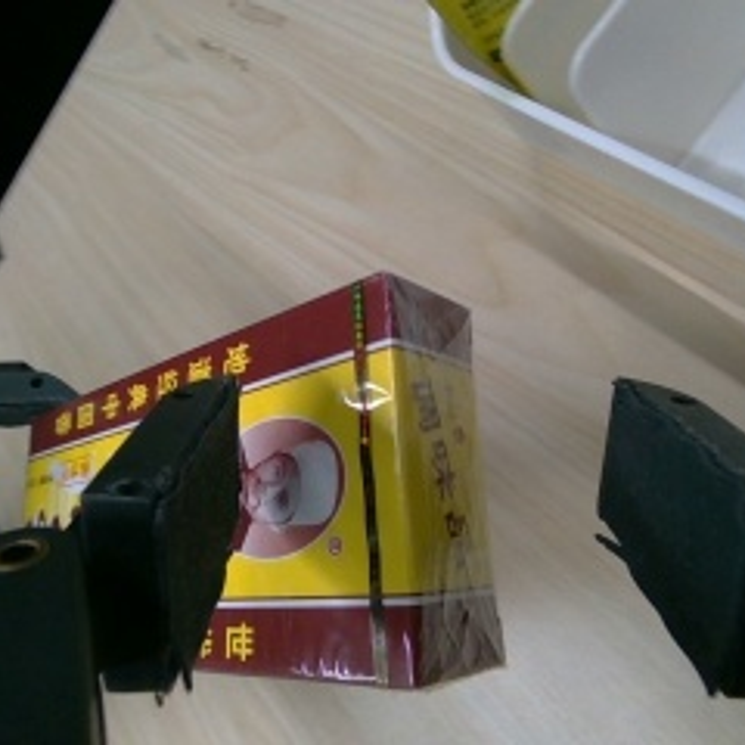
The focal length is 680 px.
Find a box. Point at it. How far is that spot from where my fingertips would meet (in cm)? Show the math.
Where the fingertips would meet: at (410, 412), depth ≈ 11.2 cm
Box: at (358, 585), depth ≈ 10.3 cm
Forward = object depth − fingertip depth = 10.3 − 11.2 = -0.9 cm
Right of the fingertips ≈ -0.9 cm
Down from the fingertips ≈ 2.6 cm
Distance = √(forward² + right² + down²) = √((-0.9)² + (-0.9)² + 2.6²) = 2.9 cm
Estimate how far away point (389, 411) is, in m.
0.11
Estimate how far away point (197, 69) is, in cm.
34.2
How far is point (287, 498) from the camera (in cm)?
11.6
